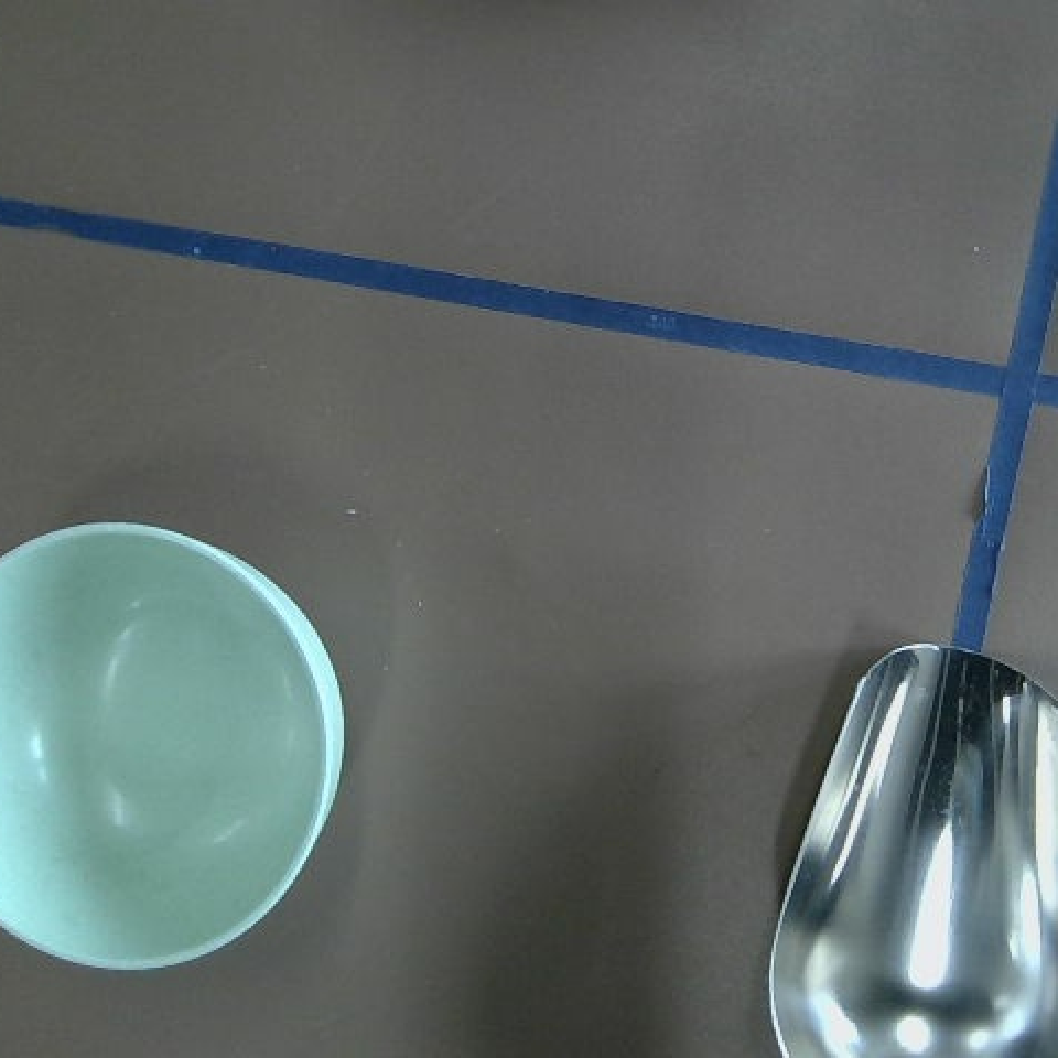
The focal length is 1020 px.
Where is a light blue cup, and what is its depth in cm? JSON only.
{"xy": [139, 710], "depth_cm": 35.7}
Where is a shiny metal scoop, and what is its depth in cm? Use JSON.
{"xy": [937, 935], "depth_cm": 31.5}
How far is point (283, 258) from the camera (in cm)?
35.9
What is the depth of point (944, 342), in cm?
33.8
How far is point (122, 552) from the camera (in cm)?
33.0
